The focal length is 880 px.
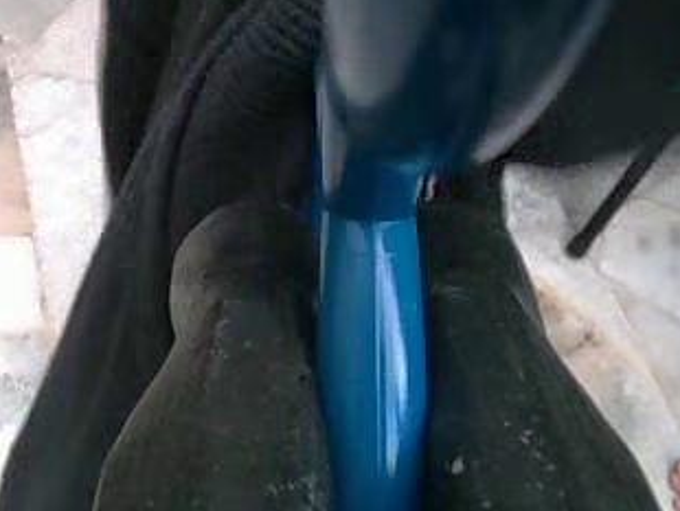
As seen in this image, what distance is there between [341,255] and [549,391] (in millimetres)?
19

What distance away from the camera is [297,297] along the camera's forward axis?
0.075 metres

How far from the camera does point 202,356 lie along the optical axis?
68 millimetres

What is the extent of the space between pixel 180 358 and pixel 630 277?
41.35 inches

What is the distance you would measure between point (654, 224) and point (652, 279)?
0.082 metres

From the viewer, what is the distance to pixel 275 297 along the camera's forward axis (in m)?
0.074

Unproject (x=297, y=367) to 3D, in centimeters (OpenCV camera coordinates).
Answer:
(-0.3, 0.9, 6.8)

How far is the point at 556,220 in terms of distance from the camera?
3.537 ft

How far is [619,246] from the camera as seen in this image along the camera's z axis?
3.549 ft

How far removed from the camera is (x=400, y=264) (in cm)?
7.2

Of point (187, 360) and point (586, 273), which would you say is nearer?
point (187, 360)

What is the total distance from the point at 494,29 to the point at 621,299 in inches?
40.05

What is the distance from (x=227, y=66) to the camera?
0.103 m

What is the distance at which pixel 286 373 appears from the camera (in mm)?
67

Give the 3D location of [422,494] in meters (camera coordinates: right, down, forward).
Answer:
(0.006, 0.017, 0.066)

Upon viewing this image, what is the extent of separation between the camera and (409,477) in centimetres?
6.6

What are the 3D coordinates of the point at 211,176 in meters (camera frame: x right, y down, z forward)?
(-0.016, -0.010, 0.110)
